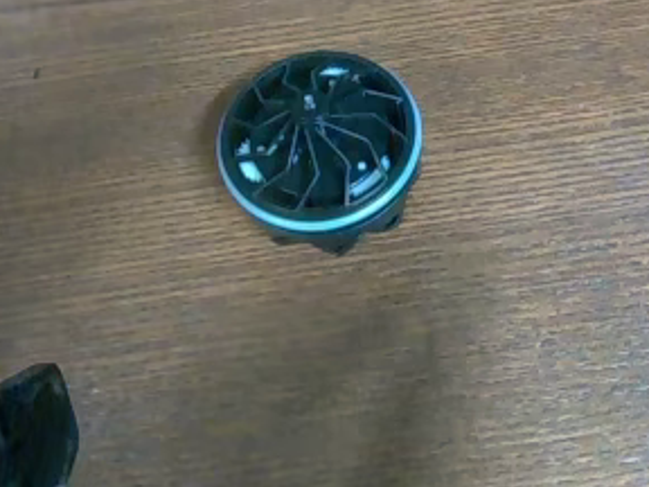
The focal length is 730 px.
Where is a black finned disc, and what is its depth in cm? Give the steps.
Pixel: (318, 152)
Edge pixels: (219, 144), (420, 144)
Apparent size = 420 − 219 = 201 px
Real size ≈ 5.2 cm
Depth = focal length × real size ÷ apparent size = 730 × 5.2 ÷ 201 = 18.9 cm
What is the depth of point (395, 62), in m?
0.23
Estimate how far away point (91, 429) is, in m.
0.17
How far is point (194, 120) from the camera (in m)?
0.22
